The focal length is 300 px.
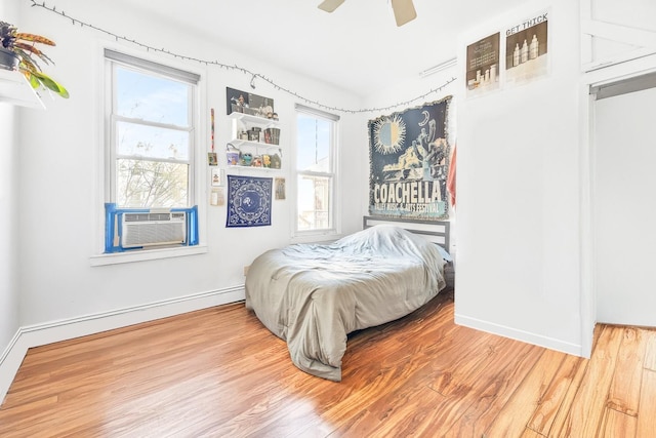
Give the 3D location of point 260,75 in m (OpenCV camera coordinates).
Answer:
(-0.77, -1.64, 3.40)

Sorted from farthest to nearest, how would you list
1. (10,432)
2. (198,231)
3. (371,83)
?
(371,83) → (198,231) → (10,432)

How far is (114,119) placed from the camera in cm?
254

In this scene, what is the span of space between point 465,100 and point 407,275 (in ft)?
5.26

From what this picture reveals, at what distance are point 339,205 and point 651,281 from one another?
124 inches

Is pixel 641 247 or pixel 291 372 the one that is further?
pixel 641 247

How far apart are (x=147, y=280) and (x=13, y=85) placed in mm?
1830

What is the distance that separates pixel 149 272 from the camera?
8.84 ft

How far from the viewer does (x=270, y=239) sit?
3547 mm

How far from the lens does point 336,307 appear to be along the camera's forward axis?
6.46ft

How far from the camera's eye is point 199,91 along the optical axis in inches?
117

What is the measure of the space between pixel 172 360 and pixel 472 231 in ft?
8.25

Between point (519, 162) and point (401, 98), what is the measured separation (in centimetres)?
211

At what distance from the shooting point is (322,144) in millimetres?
4176

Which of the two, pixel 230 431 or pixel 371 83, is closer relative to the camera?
pixel 230 431

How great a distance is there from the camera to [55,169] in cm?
227

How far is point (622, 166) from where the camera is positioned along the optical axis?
249 centimetres

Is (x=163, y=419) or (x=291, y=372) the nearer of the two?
(x=163, y=419)

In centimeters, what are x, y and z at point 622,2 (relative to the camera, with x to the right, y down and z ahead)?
(184, -135, 186)

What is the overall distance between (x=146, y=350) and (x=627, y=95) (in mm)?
4275

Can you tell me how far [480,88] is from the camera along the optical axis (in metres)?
2.49

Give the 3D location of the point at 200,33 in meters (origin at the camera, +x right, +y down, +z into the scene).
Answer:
(-1.23, -1.79, 2.88)

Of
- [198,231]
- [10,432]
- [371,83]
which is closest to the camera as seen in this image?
[10,432]
